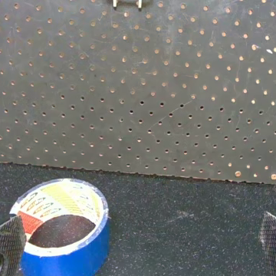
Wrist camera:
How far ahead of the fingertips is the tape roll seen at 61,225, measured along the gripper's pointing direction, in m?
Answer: Approx. 0.124 m.
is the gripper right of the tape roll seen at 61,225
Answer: Yes.
